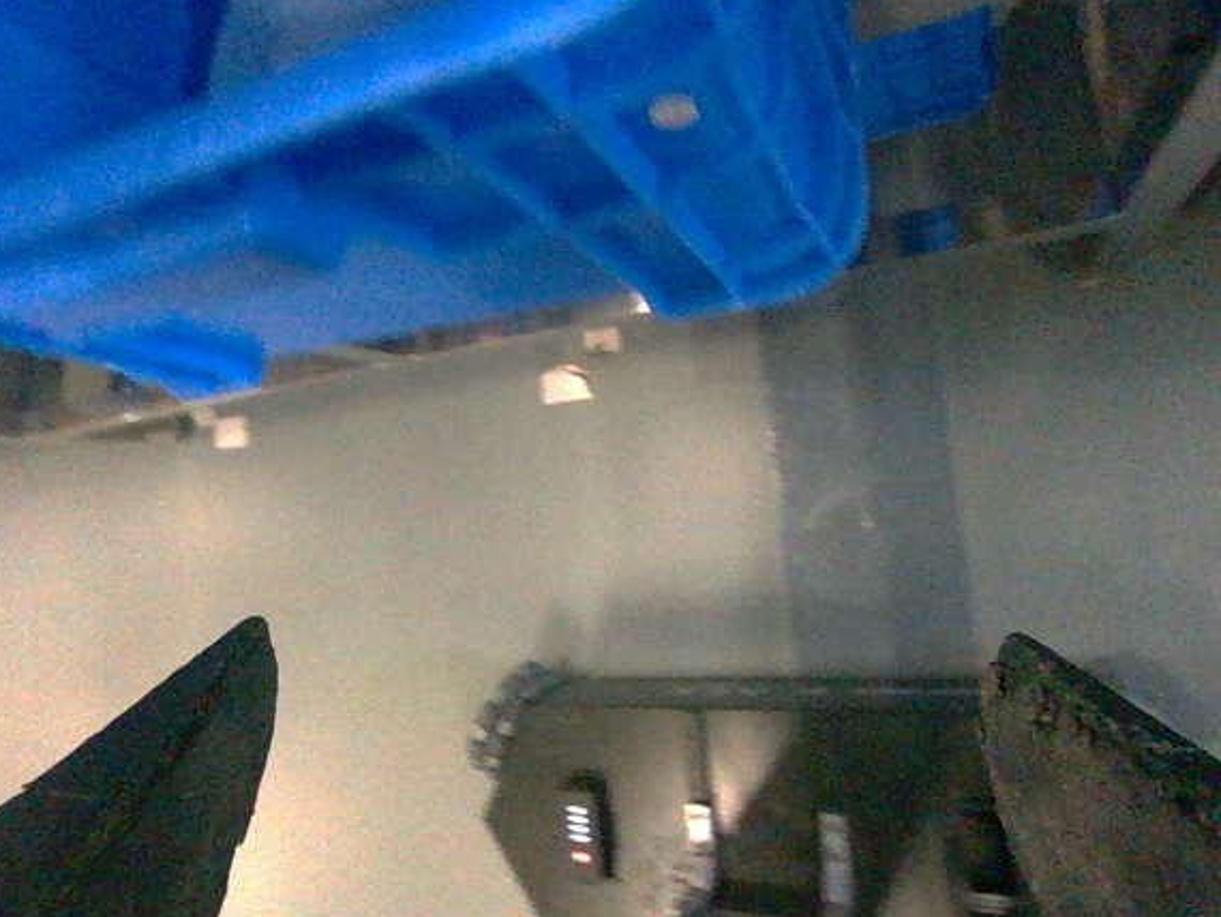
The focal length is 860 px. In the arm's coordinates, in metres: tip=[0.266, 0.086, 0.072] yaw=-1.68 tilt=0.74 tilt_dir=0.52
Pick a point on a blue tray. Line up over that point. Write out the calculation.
Blue tray: pixel (632, 112)
Where the gripper would land: (966, 521)
Offset right in the picture ~ -0.030 m
Offset up in the picture ~ 0.098 m
Picture right, in the arm's axes = (cos(yaw), sin(yaw)) = (cos(-1.68), sin(-1.68)) = (-0.109, -0.994)
Picture up, in the arm's axes = (-sin(yaw), cos(yaw)) = (0.994, -0.109)
Move = offset right * picture right + offset up * picture up = -0.030 * (-0.109, -0.994) + 0.098 * (0.994, -0.109) = (0.101, 0.019) m
New position = tip + move = (0.266, 0.086) + (0.101, 0.019) = (0.367, 0.105) m
Distance to move = sqrt(0.101**2 + 0.019**2) = 0.103 m
Already lined up (within 0.02 m)? 0.103 >= 0.02, so no
